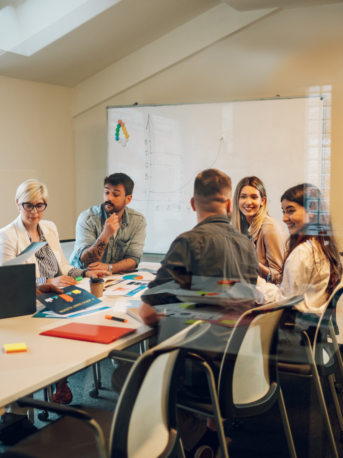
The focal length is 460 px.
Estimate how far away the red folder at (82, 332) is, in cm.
181.2
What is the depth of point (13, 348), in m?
1.638
